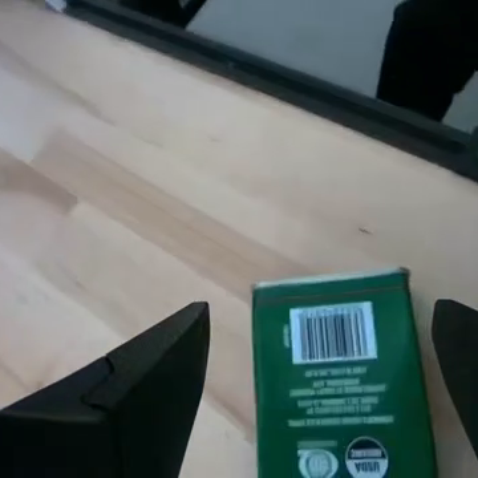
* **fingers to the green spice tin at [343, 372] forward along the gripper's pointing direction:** 23mm
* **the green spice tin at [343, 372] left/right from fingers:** 10mm right
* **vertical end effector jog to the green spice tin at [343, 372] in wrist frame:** 34mm down
